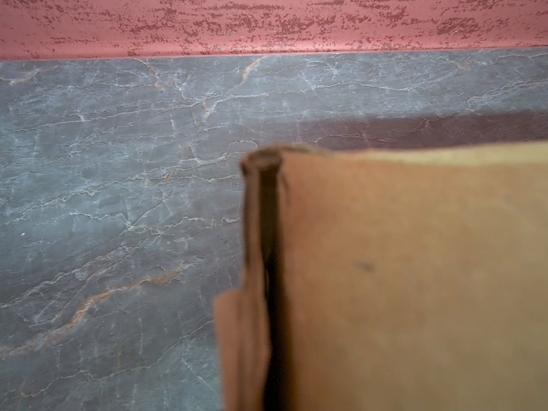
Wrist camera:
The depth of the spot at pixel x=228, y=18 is 28 centimeters.
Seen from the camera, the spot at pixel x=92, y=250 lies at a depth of 19 centimeters.
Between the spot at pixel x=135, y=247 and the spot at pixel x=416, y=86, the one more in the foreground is the spot at pixel x=135, y=247.
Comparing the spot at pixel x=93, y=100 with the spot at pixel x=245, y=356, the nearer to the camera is the spot at pixel x=245, y=356.
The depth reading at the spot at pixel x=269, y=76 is 27 centimeters.
